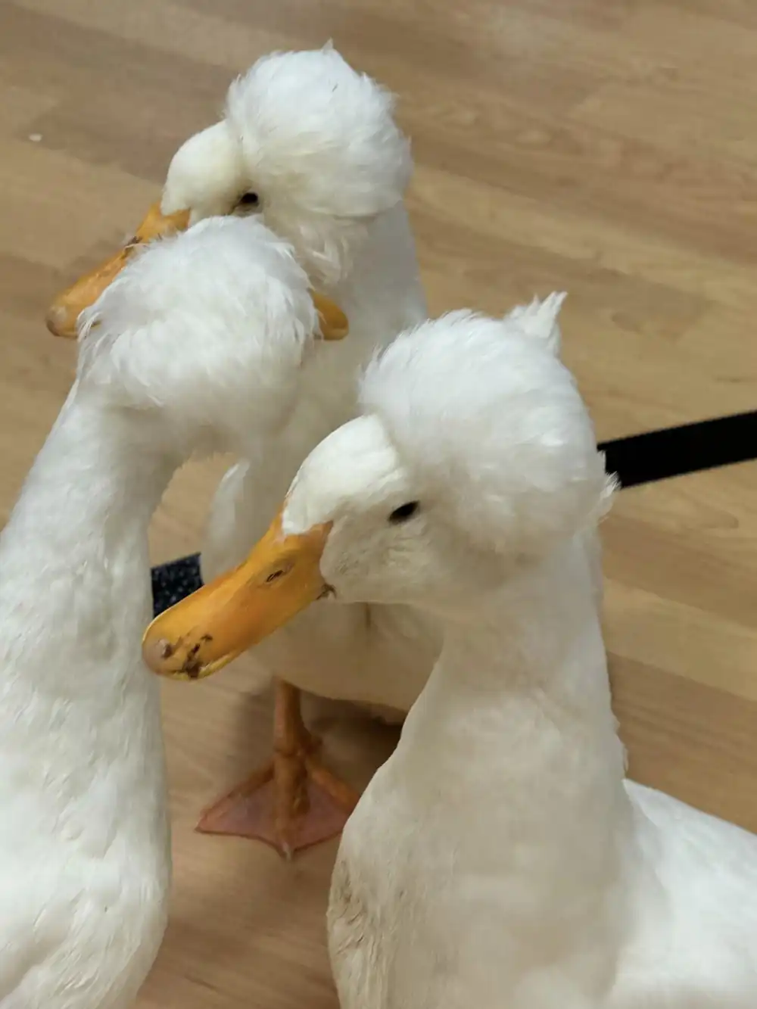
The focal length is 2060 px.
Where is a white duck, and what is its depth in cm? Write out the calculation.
Location: (369, 269)
Opposite edges: (297, 57), (315, 839)
Size in the image = √((315 − 297)² + (839 − 57)²) = 782 px
Real size ≈ 35.0 cm
Distance = focal length × real size / size in the image = 2060 × 35.0 / 782 = 92.2 cm
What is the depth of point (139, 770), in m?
0.825
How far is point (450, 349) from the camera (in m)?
0.719
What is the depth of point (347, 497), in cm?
72.1
